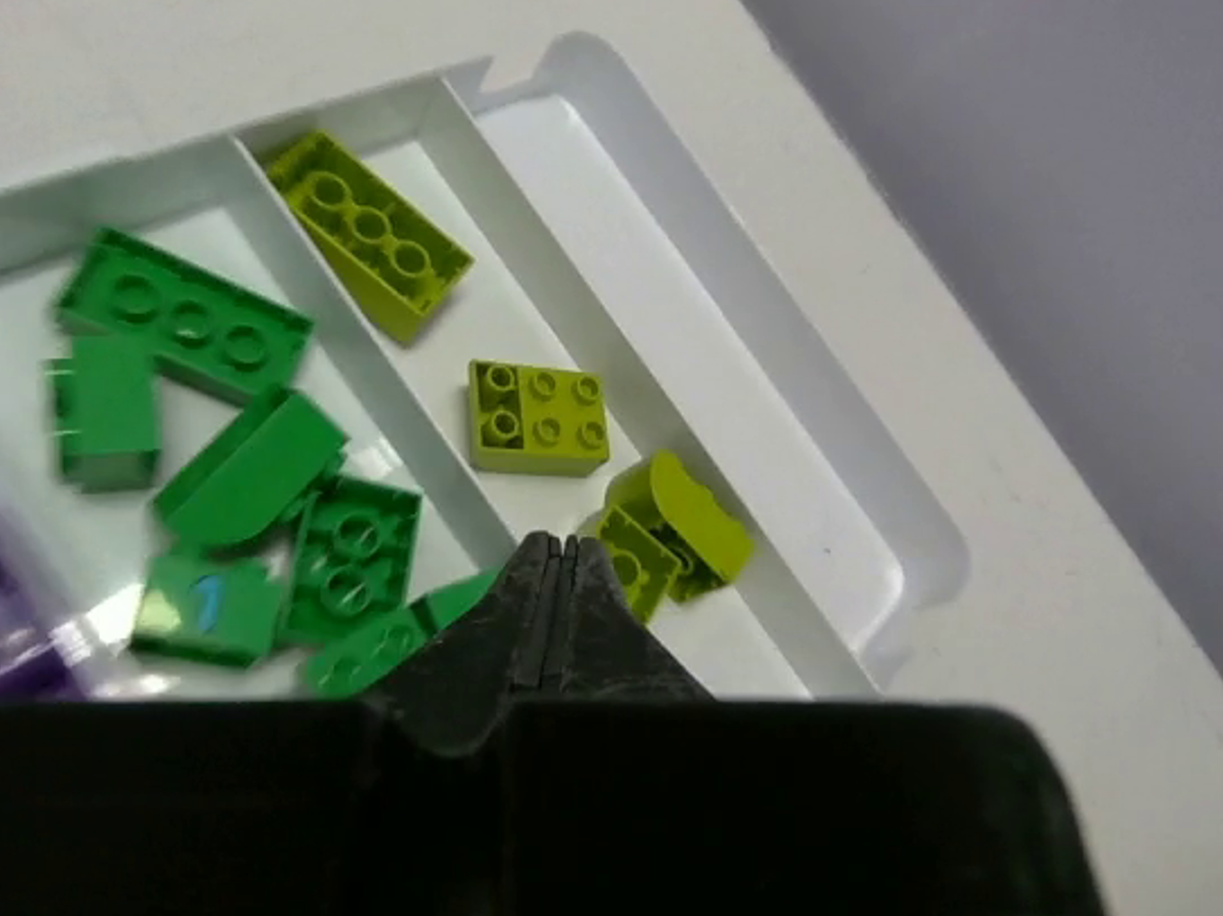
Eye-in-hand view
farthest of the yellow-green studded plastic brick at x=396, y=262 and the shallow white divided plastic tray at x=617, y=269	shallow white divided plastic tray
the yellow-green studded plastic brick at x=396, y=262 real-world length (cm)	6.7
